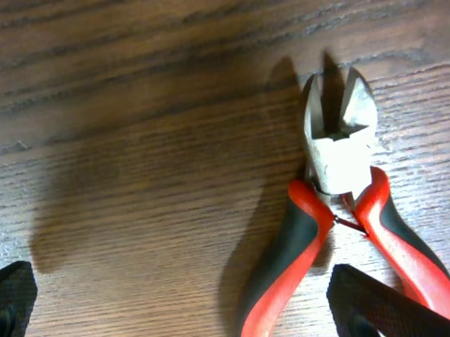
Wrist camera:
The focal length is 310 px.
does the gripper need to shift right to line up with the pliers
Yes
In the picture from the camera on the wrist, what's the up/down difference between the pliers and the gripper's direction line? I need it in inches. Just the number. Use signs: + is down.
-1.5
